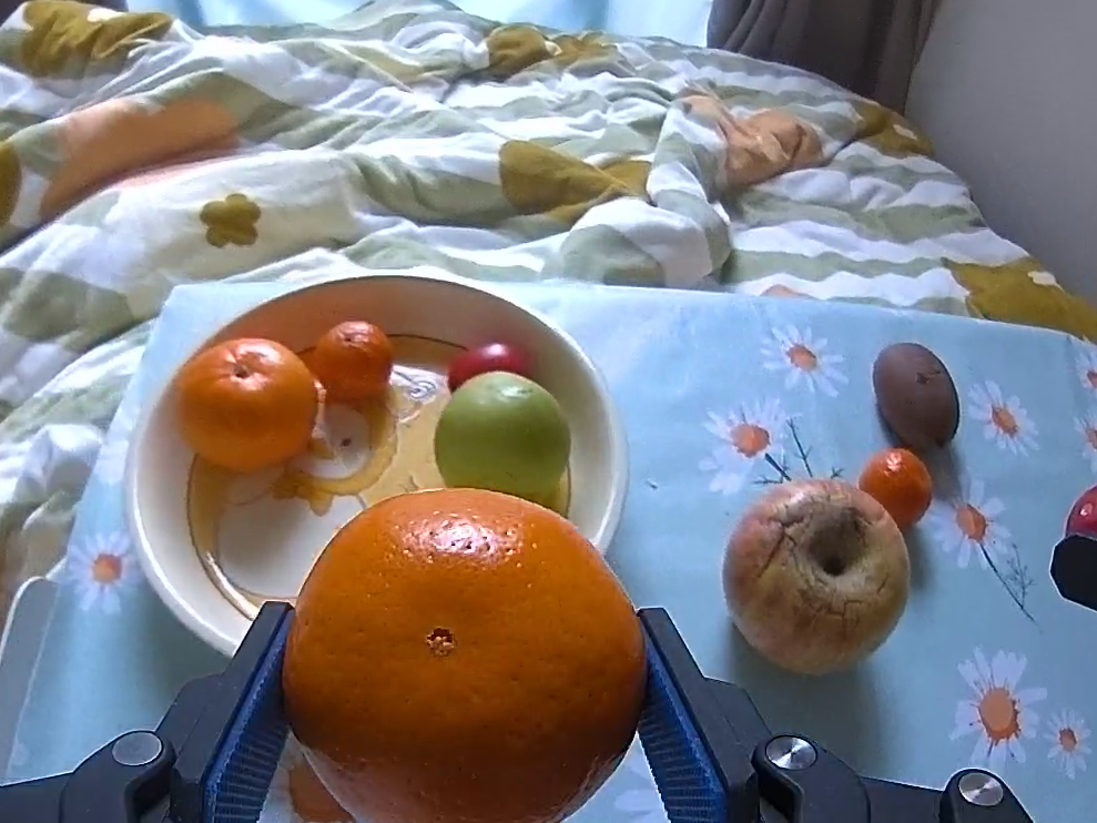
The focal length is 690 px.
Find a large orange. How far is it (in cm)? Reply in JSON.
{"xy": [461, 678], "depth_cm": 8.6}
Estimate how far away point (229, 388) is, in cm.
25.7
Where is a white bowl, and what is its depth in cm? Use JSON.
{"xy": [277, 538], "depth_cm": 26.9}
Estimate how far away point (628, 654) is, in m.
0.098
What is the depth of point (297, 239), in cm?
68.8
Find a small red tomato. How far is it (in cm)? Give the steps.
Pixel: (480, 353)
Edge pixels: (449, 371), (531, 356)
Size in the image = sqrt((531 - 449)^2 + (371 - 356)^2) = 83 px
Physical size ≈ 3.7 cm
Depth = focal length * physical size / size in the image = 690 * 3.7 / 83 = 30.8 cm
